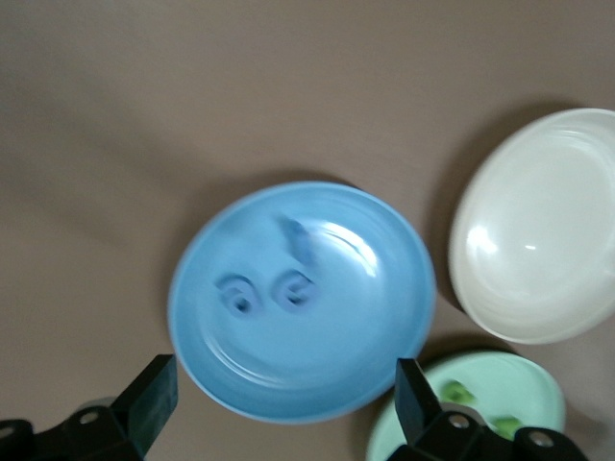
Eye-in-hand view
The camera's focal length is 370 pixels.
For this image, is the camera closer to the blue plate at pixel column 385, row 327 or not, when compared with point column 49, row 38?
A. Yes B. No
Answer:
B. No
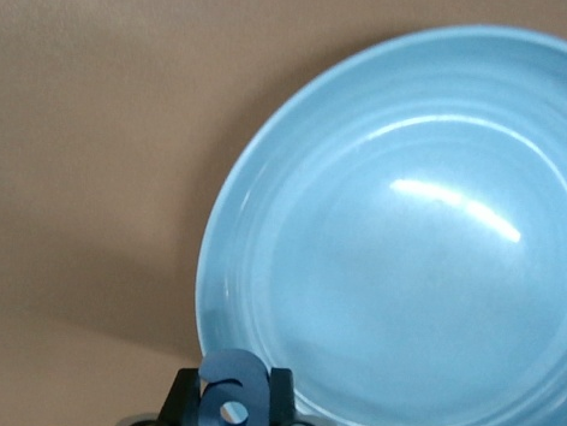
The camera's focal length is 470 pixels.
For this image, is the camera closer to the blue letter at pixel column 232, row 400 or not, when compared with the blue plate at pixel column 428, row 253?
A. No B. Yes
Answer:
B. Yes
